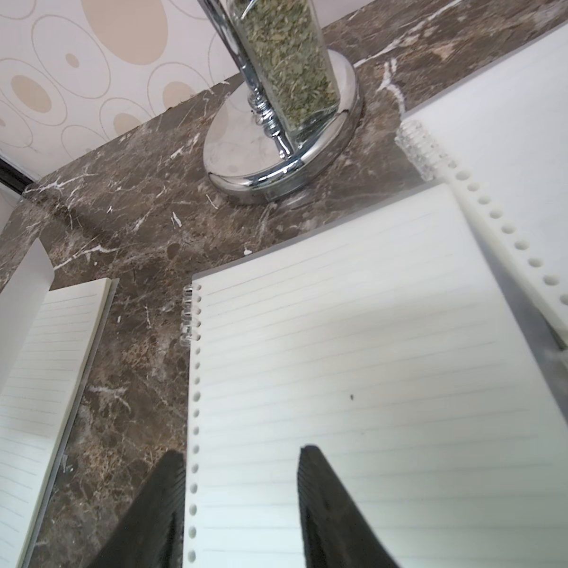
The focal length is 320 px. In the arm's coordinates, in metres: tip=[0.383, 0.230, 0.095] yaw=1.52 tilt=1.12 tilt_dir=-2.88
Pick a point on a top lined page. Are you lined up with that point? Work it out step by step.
Top lined page: at (360, 350)
Where the gripper would land, going straight down: (327, 476)
Gap right in the picture ~ 0.025 m
Gap up in the picture ~ 0.053 m
Picture right, in the arm's axes = (cos(yaw), sin(yaw)) = (cos(1.52), sin(1.52)) = (0.051, 0.999)
Picture up, in the arm's axes = (-sin(yaw), cos(yaw)) = (-0.999, 0.051)
Move = gap right * picture right + gap up * picture up = 0.025 * (0.051, 0.999) + 0.053 * (-0.999, 0.051) = (-0.052, 0.028) m
Target = tip + move = (0.383, 0.230) + (-0.052, 0.028) = (0.331, 0.258) m
Length of the move = sqrt((-0.052)**2 + 0.028**2) = 0.059 m
Lined up (within 0.02 m)? 0.059 >= 0.02, so no
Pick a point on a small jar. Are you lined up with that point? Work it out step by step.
Small jar: at (278, 30)
Where the gripper would land, going straight down: (327, 476)
Gap right in the picture ~ 0.030 m, after correcting for the viewing angle (in raw pixels, the point is left of the landing spot)
Gap up in the picture ~ 0.204 m
Picture right, in the arm's axes = (cos(yaw), sin(yaw)) = (cos(1.52), sin(1.52)) = (0.051, 0.999)
Picture up, in the arm's axes = (-sin(yaw), cos(yaw)) = (-0.999, 0.051)
Move = gap right * picture right + gap up * picture up = 0.030 * (0.051, 0.999) + 0.204 * (-0.999, 0.051) = (-0.202, 0.040) m
Target = tip + move = (0.383, 0.230) + (-0.202, 0.040) = (0.181, 0.270) m
Length of the move = sqrt((-0.202)**2 + 0.040**2) = 0.206 m
Lined up (within 0.02 m)? 0.206 >= 0.02, so no
